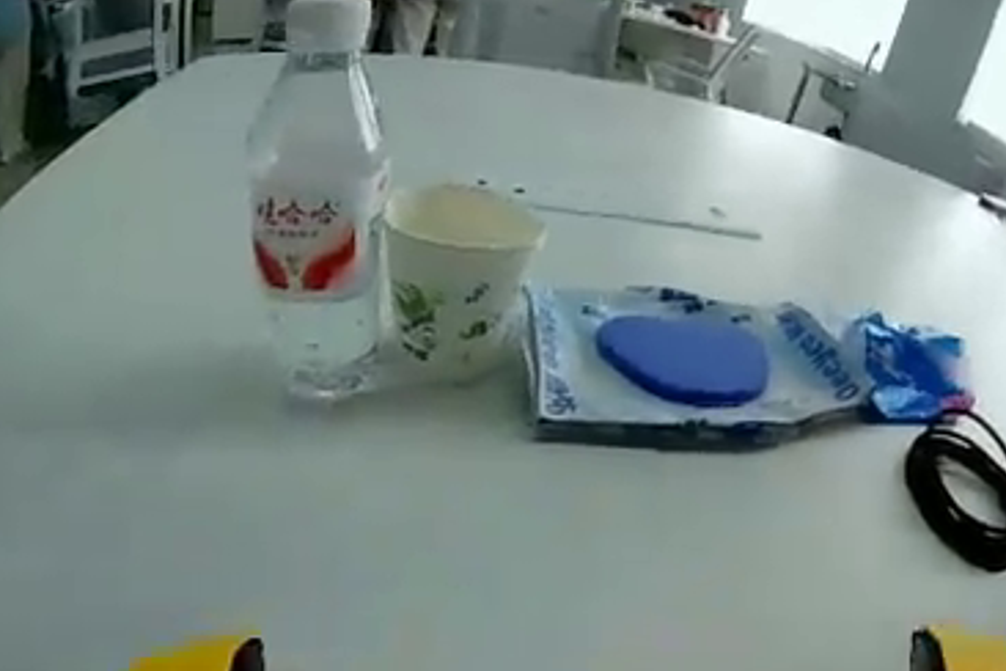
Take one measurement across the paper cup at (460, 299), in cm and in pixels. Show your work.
True span ≈ 9.9 cm
Edges: (459, 381), (463, 186)
Apparent span = √((463 − 459)² + (381 − 186)²) = 195 px
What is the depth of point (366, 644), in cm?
18.0
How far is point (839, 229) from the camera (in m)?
0.62
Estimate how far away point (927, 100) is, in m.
2.25
